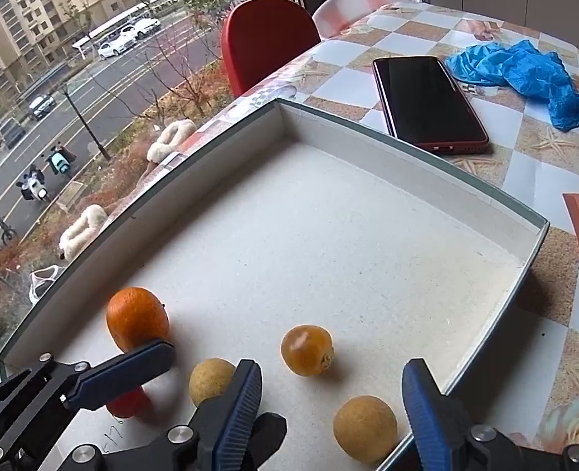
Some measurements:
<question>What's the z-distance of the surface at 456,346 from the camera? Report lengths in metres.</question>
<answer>approximately 0.140m</answer>
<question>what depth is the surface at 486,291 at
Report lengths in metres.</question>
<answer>approximately 0.153m</answer>
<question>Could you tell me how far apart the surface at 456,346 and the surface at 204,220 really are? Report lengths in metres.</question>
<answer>approximately 0.174m</answer>
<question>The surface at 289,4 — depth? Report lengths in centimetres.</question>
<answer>approximately 82.2cm</answer>
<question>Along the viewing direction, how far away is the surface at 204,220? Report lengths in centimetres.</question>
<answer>approximately 23.1cm</answer>
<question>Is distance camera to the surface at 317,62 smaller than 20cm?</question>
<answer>no</answer>
